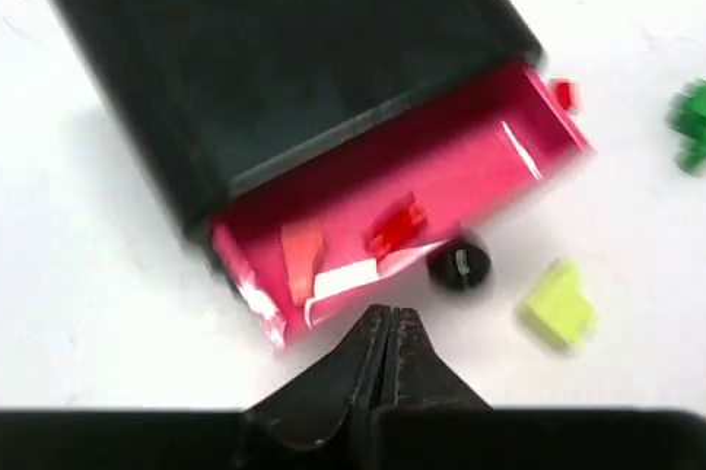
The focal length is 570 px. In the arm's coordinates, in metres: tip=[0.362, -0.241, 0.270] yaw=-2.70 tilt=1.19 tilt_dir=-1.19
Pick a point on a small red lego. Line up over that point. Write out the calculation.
Small red lego: pixel (404, 221)
Where the gripper would land: (355, 388)
Gap right in the picture ≈ 0.015 m
Gap up in the picture ≈ 0.065 m
Picture right, in the arm's axes = (cos(yaw), sin(yaw)) = (cos(-2.70), sin(-2.70)) = (-0.904, -0.427)
Picture up, in the arm's axes = (-sin(yaw), cos(yaw)) = (0.427, -0.904)
Move = gap right · picture right + gap up · picture up = 0.015 · (-0.904, -0.427) + 0.065 · (0.427, -0.904) = (0.014, -0.065) m
Goal = tip + move = (0.362, -0.241) + (0.014, -0.065) = (0.376, -0.306) m
Distance to move = √(0.014² + (-0.065)²) = 0.066 m
Lined up before the move (within 0.02 m)? 0.066 ≥ 0.02, so no
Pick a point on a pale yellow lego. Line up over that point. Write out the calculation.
Pale yellow lego: pixel (555, 311)
Where the gripper would land: (355, 388)
Gap right in the picture ≈ 0.133 m
Gap up in the picture ≈ 0.050 m
Picture right, in the arm's axes = (cos(yaw), sin(yaw)) = (cos(-2.70), sin(-2.70)) = (-0.904, -0.427)
Picture up, in the arm's axes = (-sin(yaw), cos(yaw)) = (0.427, -0.904)
Move = gap right · picture right + gap up · picture up = 0.133 · (-0.904, -0.427) + 0.050 · (0.427, -0.904) = (-0.099, -0.102) m
Goal = tip + move = (0.362, -0.241) + (-0.099, -0.102) = (0.263, -0.343) m
Distance to move = √((-0.099)² + (-0.102)²) = 0.142 m
Lined up before the move (within 0.02 m)? 0.142 ≥ 0.02, so no
